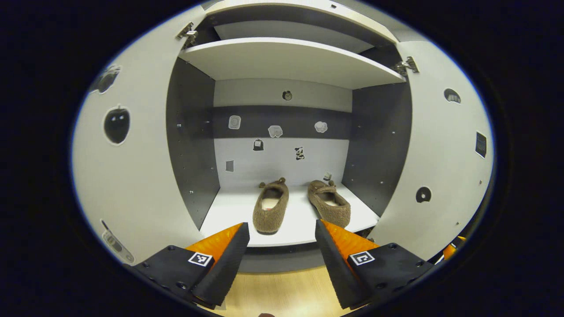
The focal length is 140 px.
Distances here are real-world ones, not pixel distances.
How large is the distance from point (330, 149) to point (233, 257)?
0.51 metres

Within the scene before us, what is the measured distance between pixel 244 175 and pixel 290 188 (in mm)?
183

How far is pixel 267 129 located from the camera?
1.475 ft

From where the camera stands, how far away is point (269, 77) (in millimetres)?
376

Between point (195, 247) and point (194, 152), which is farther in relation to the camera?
point (194, 152)

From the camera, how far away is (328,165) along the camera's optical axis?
54.7cm

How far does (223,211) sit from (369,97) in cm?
61.8

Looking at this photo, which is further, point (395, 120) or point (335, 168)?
point (335, 168)

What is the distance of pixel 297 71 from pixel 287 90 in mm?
86

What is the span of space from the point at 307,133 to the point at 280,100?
160 millimetres

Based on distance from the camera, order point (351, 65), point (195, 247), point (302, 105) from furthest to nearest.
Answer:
point (302, 105)
point (351, 65)
point (195, 247)

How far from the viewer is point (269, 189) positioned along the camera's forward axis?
1.291ft

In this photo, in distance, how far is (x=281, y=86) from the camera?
401mm

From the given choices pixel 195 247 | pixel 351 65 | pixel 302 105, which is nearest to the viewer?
pixel 195 247

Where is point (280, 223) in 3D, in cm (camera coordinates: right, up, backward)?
(-0.3, -17.2, -30.6)

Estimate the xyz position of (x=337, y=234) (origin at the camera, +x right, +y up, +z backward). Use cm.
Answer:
(5.1, -7.6, -10.5)

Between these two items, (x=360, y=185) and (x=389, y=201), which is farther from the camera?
(x=360, y=185)

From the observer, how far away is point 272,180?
523 mm

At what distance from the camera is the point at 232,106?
39.7 centimetres

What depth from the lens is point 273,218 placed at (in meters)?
0.29

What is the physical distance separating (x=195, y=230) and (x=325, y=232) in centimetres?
26.4

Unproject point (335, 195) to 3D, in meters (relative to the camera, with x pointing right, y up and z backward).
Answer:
(0.148, -0.108, -0.352)

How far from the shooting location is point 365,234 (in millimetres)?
348
